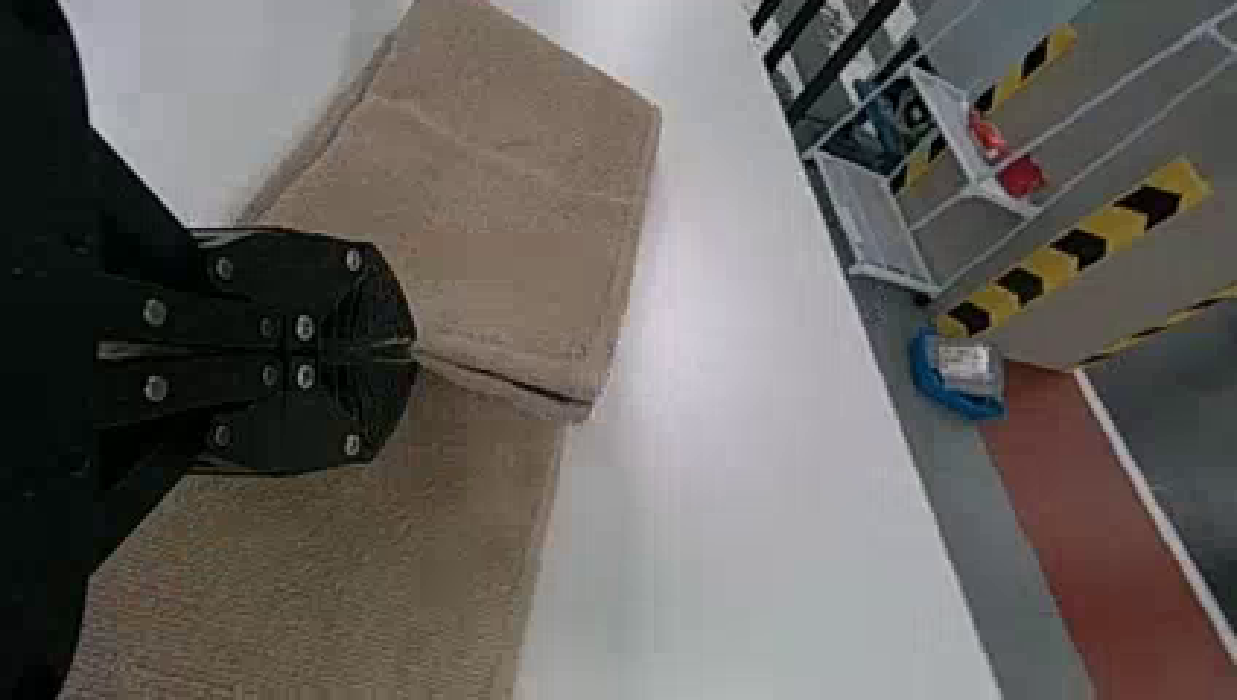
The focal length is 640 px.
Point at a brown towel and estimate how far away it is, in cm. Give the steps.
Pixel: (474, 161)
Endpoints: (340, 102), (627, 293)
Apparent size = sqrt((627 - 340)^2 + (293 - 102)^2) = 345 px
Real size: about 18.3 cm
Distance from the camera = focal length * real size / apparent size = 640 * 18.3 / 345 = 33.9 cm
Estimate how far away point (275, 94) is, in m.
0.326
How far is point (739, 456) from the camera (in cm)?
35.0
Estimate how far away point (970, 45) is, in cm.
232.6
